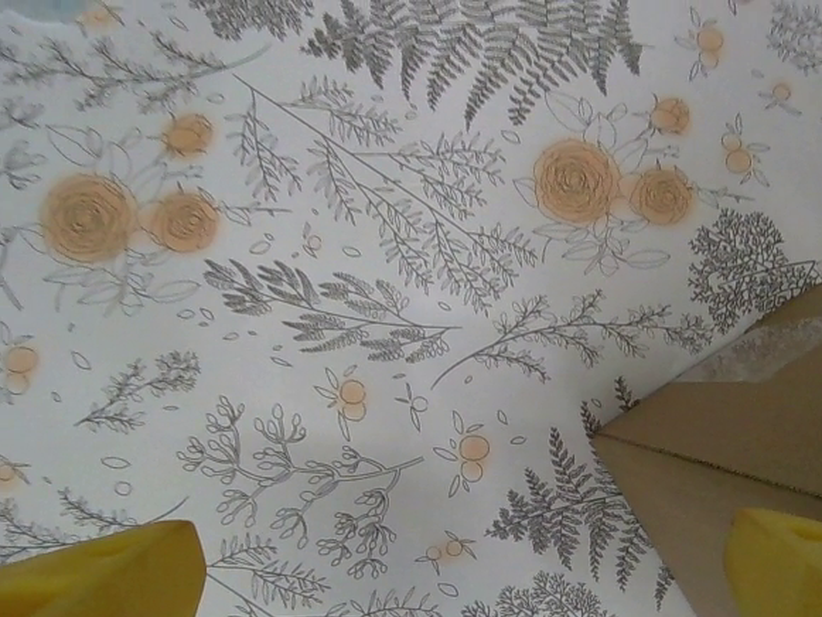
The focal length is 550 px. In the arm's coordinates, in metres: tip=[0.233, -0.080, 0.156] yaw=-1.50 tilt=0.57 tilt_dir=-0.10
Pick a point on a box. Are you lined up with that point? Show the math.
Box: pixel (781, 423)
Spot straight below the gripper: (422, 456)
Gap right in the picture ≈ 0.090 m
Gap up in the picture ≈ 0.016 m
Picture right, in the arm's axes = (cos(yaw), sin(yaw)) = (cos(-1.50), sin(-1.50)) = (0.071, -0.997)
Picture up, in the arm's axes = (-sin(yaw), cos(yaw)) = (0.997, 0.071)
Move = gap right × picture right + gap up × picture up = 0.090 × (0.071, -0.997) + 0.016 × (0.997, 0.071) = (0.022, -0.089) m
Goal = tip + move = (0.233, -0.080) + (0.022, -0.089) = (0.255, -0.169) m
Length of the move = √(0.022² + (-0.089)²) = 0.092 m
Lined up (within 0.02 m)? 0.092 ≥ 0.02, so no
